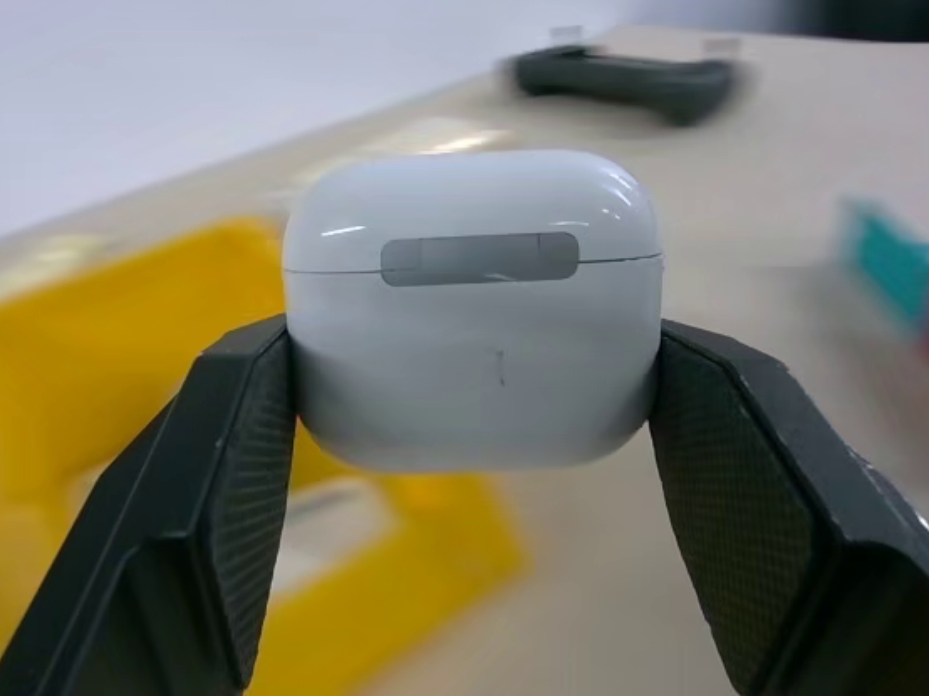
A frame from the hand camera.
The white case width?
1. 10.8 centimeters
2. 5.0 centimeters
2
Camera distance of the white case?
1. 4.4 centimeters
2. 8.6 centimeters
2
